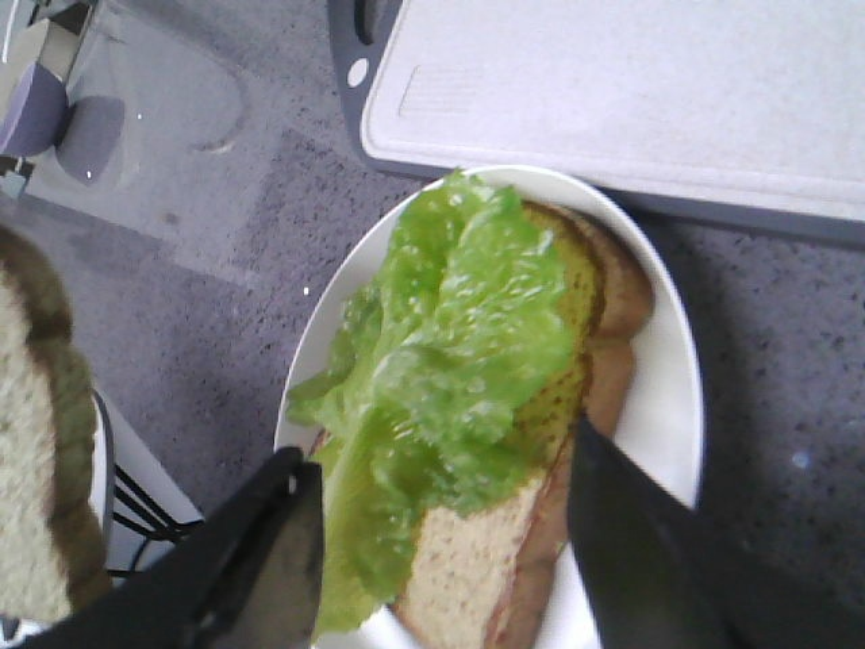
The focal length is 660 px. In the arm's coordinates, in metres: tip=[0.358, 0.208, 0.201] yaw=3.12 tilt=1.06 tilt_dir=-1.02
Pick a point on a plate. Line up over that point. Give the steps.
Plate: pixel (658, 431)
Where the gripper would land: (676, 537)
Offset right in the image ~ 0.001 m
Offset up in the image ~ 0.026 m
Image right, in the arm's axes = (cos(yaw), sin(yaw)) = (cos(3.12), sin(3.12)) = (-1.000, 0.022)
Image up, in the arm's axes = (-sin(yaw), cos(yaw)) = (-0.022, -1.000)
Move = offset right * image right + offset up * image up = 0.001 * (-1.000, 0.022) + 0.026 * (-0.022, -1.000) = (-0.002, -0.026) m
Goal = tip + move = (0.358, 0.208) + (-0.002, -0.026) = (0.356, 0.182) m
Length of the move = sqrt((-0.002)**2 + (-0.026)**2) = 0.026 m
Already lined up (within 0.02 m)? 0.026 >= 0.02, so no
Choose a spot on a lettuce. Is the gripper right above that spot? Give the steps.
Lettuce: pixel (454, 334)
Where the gripper would land: (676, 537)
Offset right in the image ~ -0.037 m
Offset up in the image ~ 0.055 m
Image right, in the arm's axes = (cos(yaw), sin(yaw)) = (cos(3.12), sin(3.12)) = (-1.000, 0.022)
Image up, in the arm's axes = (-sin(yaw), cos(yaw)) = (-0.022, -1.000)
Move = offset right * image right + offset up * image up = -0.037 * (-1.000, 0.022) + 0.055 * (-0.022, -1.000) = (0.036, -0.056) m
Goal = tip + move = (0.358, 0.208) + (0.036, -0.056) = (0.394, 0.152) m
Length of the move = sqrt(0.036**2 + (-0.056)**2) = 0.067 m
Lined up (within 0.02 m)? 0.067 >= 0.02, so no
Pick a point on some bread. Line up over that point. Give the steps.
Bread: pixel (52, 550)
Where the gripper would land: (676, 537)
Offset right in the image ~ -0.154 m
Offset up in the image ~ 0.004 m
Image right, in the arm's axes = (cos(yaw), sin(yaw)) = (cos(3.12), sin(3.12)) = (-1.000, 0.022)
Image up, in the arm's axes = (-sin(yaw), cos(yaw)) = (-0.022, -1.000)
Move = offset right * image right + offset up * image up = -0.154 * (-1.000, 0.022) + 0.004 * (-0.022, -1.000) = (0.154, -0.007) m
Goal = tip + move = (0.358, 0.208) + (0.154, -0.007) = (0.512, 0.201) m
Length of the move = sqrt(0.154**2 + (-0.007)**2) = 0.154 m
Already lined up (within 0.02 m)? 0.154 >= 0.02, so no
